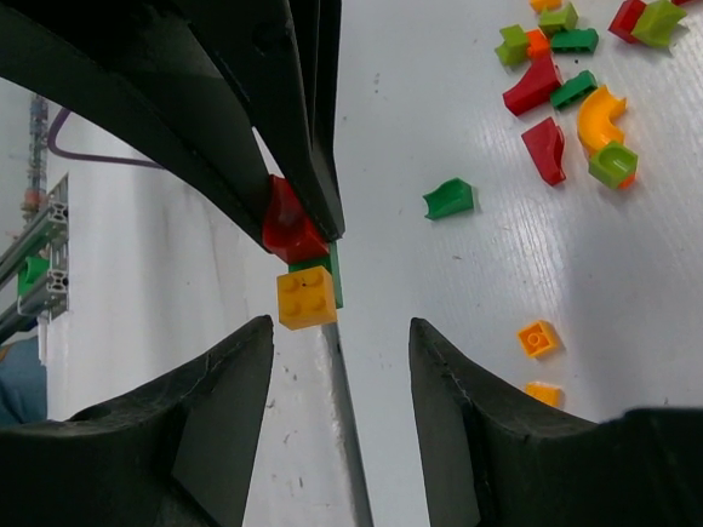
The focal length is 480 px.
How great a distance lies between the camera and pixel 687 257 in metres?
0.228

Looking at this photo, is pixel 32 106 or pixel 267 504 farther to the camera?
pixel 32 106

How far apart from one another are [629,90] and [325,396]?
279 mm

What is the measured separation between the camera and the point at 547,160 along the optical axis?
26.4cm

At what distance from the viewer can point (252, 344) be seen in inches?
4.72

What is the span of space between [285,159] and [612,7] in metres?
0.247

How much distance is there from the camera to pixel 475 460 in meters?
0.063

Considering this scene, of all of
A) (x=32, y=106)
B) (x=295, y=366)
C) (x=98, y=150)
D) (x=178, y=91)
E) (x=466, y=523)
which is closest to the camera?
(x=466, y=523)

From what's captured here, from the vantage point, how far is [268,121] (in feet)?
0.380

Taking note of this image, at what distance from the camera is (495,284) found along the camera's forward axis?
0.290 metres

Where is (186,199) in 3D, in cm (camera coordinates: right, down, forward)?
(-19.2, -7.4, 55.4)

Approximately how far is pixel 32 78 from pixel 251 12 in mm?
46

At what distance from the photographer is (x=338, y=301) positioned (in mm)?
157

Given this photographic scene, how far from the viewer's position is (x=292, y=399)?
0.380m

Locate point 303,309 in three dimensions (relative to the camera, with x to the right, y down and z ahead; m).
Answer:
(-0.014, 0.014, 0.144)

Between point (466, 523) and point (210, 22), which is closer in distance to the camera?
point (466, 523)

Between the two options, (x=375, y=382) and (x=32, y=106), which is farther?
(x=32, y=106)

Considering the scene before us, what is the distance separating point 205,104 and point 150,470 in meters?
0.097

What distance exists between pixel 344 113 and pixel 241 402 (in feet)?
1.066

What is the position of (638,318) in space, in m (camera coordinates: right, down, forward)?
(0.145, 0.028, 0.238)

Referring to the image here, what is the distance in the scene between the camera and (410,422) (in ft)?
1.030

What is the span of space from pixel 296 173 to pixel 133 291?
54.1 centimetres

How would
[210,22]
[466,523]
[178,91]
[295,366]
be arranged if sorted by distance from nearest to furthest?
1. [466,523]
2. [210,22]
3. [178,91]
4. [295,366]
